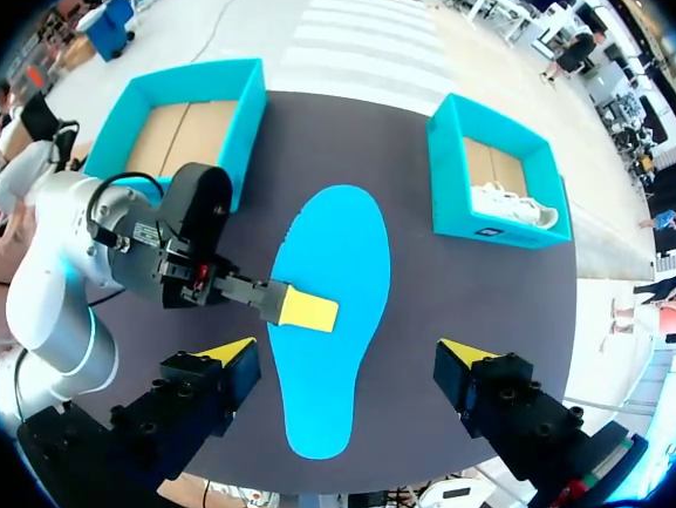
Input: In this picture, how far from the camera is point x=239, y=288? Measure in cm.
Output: 14.6 cm
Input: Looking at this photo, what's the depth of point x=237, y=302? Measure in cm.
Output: 43.0 cm
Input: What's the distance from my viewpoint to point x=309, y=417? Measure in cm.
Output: 17.4 cm
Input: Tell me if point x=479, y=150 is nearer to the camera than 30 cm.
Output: no
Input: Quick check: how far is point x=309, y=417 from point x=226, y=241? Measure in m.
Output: 0.368 m
